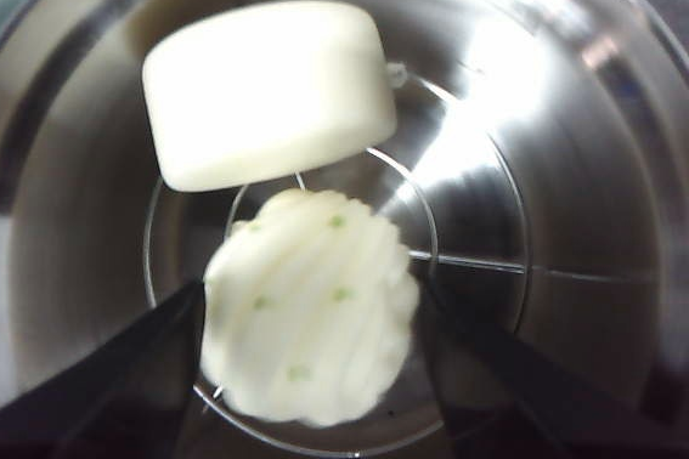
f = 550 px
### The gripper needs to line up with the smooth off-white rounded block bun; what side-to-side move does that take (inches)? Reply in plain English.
From here, 0.4 inches to the left.

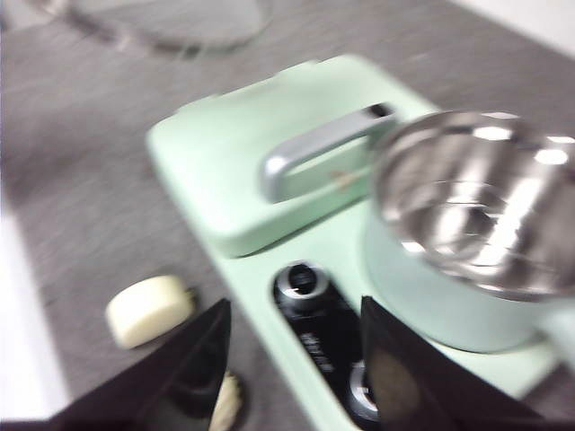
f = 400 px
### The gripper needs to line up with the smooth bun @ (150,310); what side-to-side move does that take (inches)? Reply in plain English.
From here, 4.5 inches to the left.

